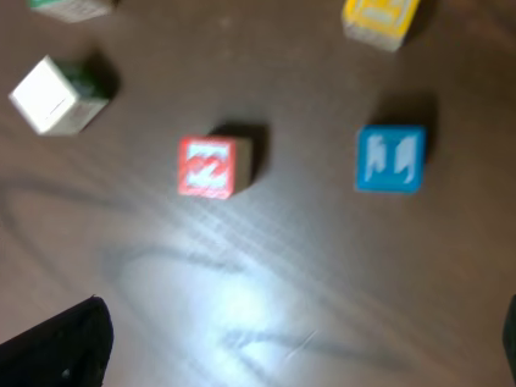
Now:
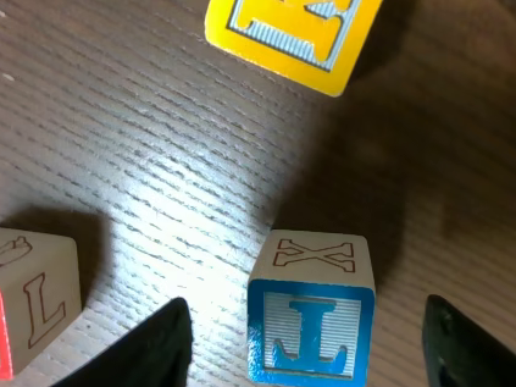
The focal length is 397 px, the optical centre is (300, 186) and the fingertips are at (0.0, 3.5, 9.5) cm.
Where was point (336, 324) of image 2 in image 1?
[403, 151]
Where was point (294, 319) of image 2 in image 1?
[382, 150]
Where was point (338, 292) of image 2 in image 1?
[404, 132]
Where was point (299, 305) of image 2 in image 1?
[385, 143]
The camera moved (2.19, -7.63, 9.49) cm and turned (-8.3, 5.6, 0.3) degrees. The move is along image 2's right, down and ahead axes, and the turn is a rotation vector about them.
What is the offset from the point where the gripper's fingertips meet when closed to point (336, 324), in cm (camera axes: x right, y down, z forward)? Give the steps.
Same point in image 1: (403, 151)
Lens distortion: small
With the camera's turn undone = (403, 151) rotated by (8.3, -5.6, -0.3) degrees = (364, 93)
Disparity in y = 93 - 324 = -231 px
Pixels from centre = 93 - 186 = -93 px
Depth = (focal length * move down - pixels from centre * move ahead) / disparity = (397 * (-7.63) - (-93) * 9.49) / (-231) = (-3029.11 - (-882.57)) / (-231) = -2146.54 / (-231) = 9.3 cm
Right of the camera = (x - centre x) * depth / focal length = (336 - 300) * 9.3 / 397 = 0.8 cm
Down from the camera = (y - centre y) * depth / focal length = (324 - 186) * 9.3 / 397 = 3.2 cm
Offset = (right, down, depth) - fingertips = (0.8, 3.2, 9.3) - (0.0, 3.5, 9.5) = (0.8, -0.3, -0.2) cm
Between the fingers? yes
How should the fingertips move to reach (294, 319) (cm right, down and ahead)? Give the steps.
Same point in image 1: (382, 150)
Lens distortion: small
With the camera's turn undone = (382, 150) rotated by (8.3, -5.6, -0.3) degrees = (343, 91)
Disparity in y = 91 - 319 = -228 px
Pixels from centre = 91 - 186 = -95 px
Depth = (focal length * move down - pixels from centre * move ahead) / disparity = (397 * (-7.63) - (-95) * 9.49) / (-228) = (-3029.11 - (-901.55)) / (-228) = -2127.56 / (-228) = 9.3 cm
Right of the camera = (x - centre x) * depth / focal length = (294 - 300) * 9.3 / 397 = -0.1 cm
Down from the camera = (y - centre y) * depth / focal length = (319 - 186) * 9.3 / 397 = 3.1 cm
Offset = (right, down, depth) - fingertips = (-0.1, 3.1, 9.3) - (0.0, 3.5, 9.5) = (-0.1, -0.4, -0.2) cm
Between the fingers? yes
